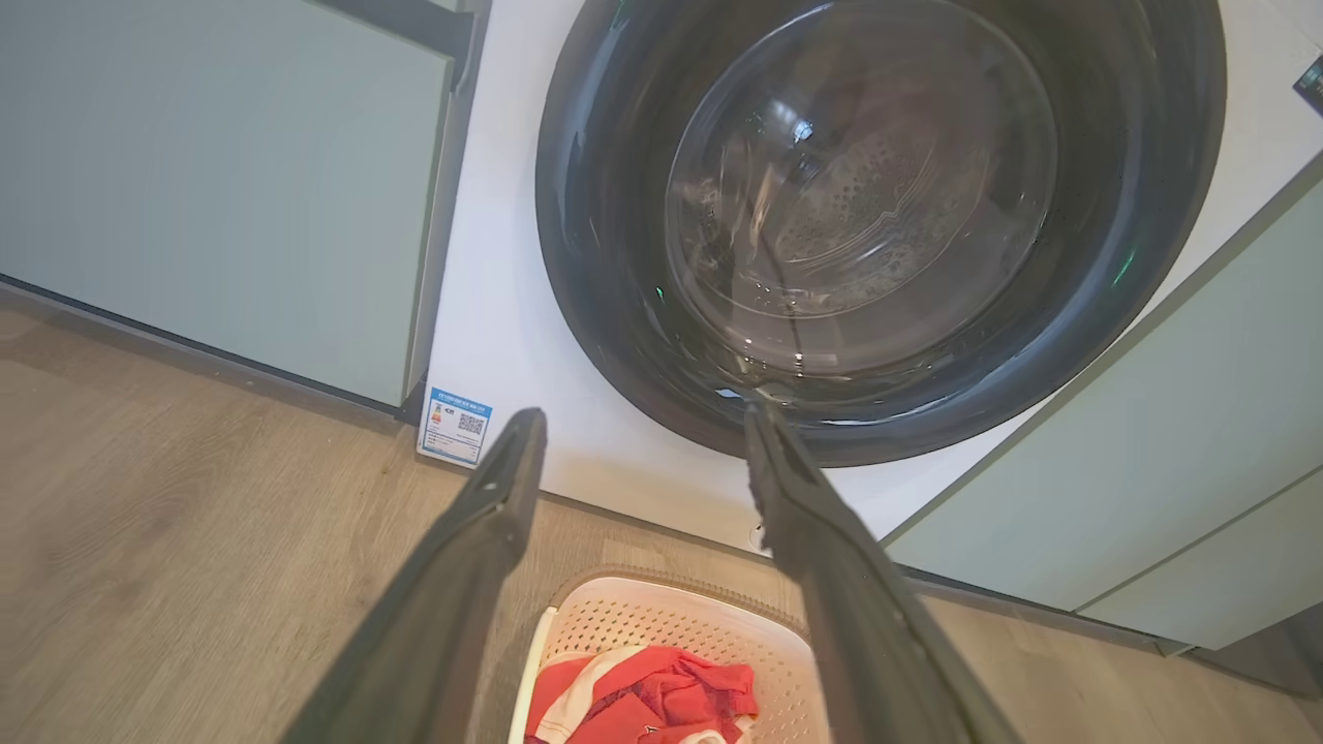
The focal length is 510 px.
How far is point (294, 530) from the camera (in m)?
0.531
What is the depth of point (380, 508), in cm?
58.5
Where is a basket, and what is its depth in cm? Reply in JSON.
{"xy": [617, 611], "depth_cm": 50.0}
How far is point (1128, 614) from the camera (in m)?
0.821
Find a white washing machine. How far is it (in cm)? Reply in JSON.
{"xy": [576, 199], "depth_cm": 38.2}
